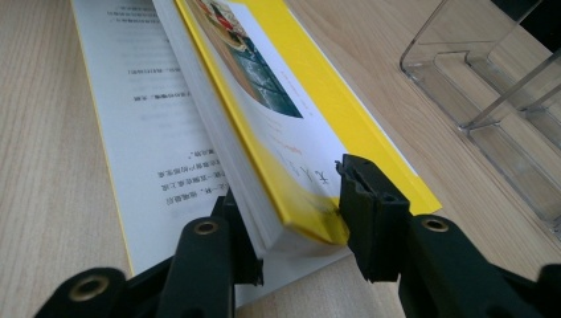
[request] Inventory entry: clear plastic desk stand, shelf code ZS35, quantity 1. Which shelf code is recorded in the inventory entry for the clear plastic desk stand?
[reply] Shelf code ZS35
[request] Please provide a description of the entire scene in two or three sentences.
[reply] A black two-jawed gripper is positioned around a yellow and white book with a picture on its cover, and a white page printed with text lies beneath it. The items rest on a light wood-grain surface. A clear plastic object stands at the upper right.
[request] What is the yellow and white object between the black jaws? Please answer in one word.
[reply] Book
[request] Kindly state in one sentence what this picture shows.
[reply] The picture shows a black gripper closing on a yellow and white book above a printed page on a wood-grain surface.
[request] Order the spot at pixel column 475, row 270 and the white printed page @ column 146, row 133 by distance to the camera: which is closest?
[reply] Going with the spot at pixel column 475, row 270.
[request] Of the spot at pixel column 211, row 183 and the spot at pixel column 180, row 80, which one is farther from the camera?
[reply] The spot at pixel column 180, row 80, I'd say.
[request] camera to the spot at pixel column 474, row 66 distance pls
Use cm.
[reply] Depth: 29.0 centimeters.
